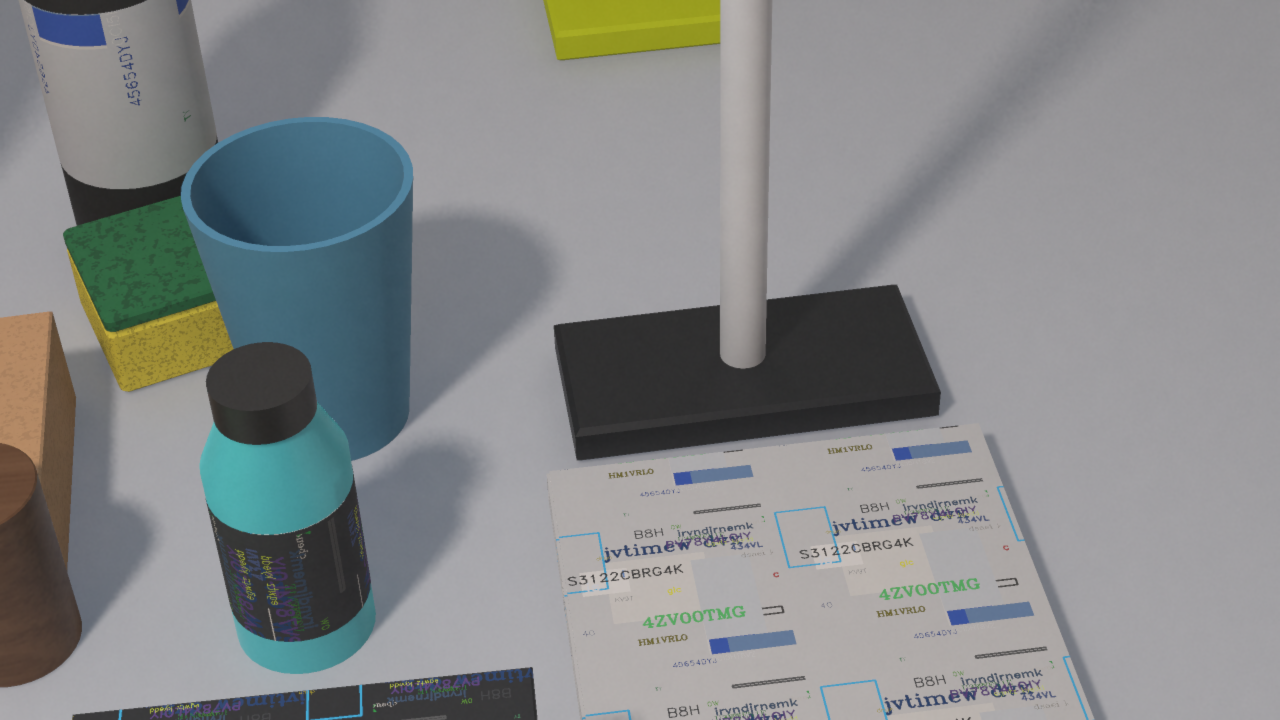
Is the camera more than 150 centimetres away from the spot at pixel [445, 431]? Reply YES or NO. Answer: NO
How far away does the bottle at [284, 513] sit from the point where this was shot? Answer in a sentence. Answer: The bottle at [284, 513] is at a depth of 58.6 centimetres.
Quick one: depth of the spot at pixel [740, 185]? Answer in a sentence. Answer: The distance between the lens and the spot at pixel [740, 185] is 66.1 centimetres.
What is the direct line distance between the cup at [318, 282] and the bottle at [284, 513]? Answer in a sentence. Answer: A straight line from the cup at [318, 282] to the bottle at [284, 513] would be 8.7 centimetres long.
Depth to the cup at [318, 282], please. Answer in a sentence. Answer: Relative to the camera, the cup at [318, 282] sits at a depth of 63.9 centimetres.
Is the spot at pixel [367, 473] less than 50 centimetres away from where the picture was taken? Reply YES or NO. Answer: NO
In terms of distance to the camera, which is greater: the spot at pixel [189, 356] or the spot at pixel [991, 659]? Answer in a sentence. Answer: In this photo, of the spot at pixel [189, 356] and the spot at pixel [991, 659], the more distant one is the spot at pixel [189, 356].
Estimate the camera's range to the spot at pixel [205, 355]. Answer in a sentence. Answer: From the lens, the spot at pixel [205, 355] is about 73.7 centimetres away.
